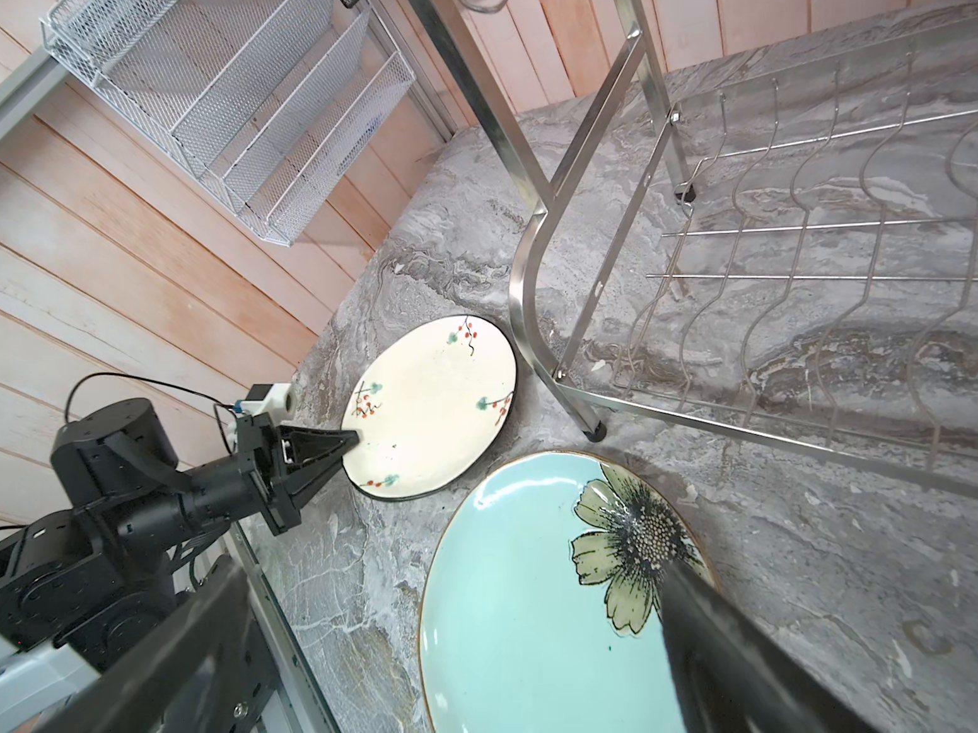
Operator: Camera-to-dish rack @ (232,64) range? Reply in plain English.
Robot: I'd estimate 54.5 cm.
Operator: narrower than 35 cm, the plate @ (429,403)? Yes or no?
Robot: Yes.
